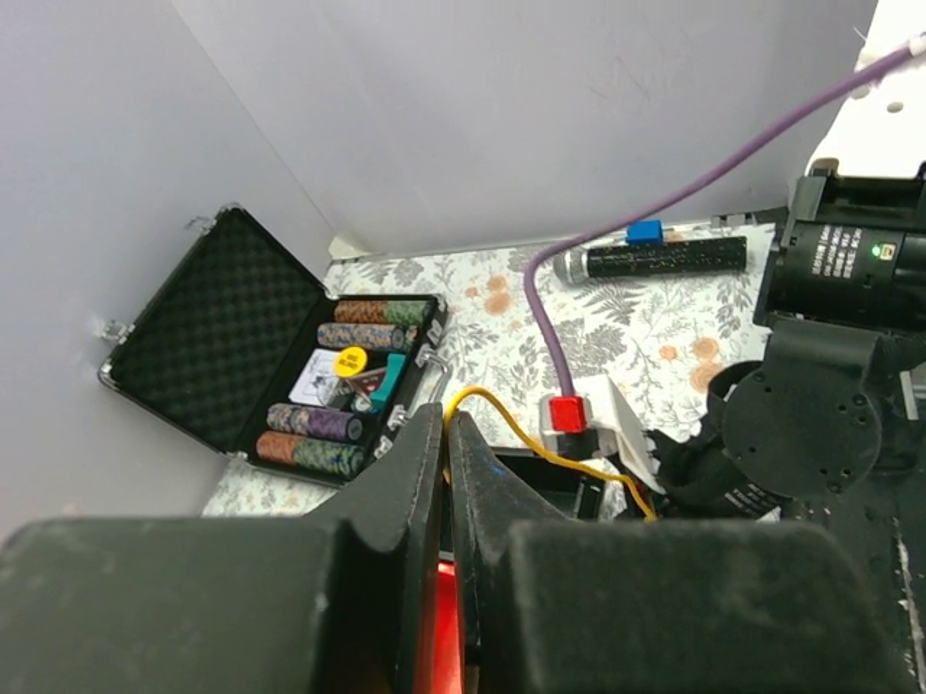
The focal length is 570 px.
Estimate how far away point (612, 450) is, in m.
0.318
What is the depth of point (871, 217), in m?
0.267
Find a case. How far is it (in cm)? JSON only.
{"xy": [217, 350], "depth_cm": 76.8}
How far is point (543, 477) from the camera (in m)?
0.576
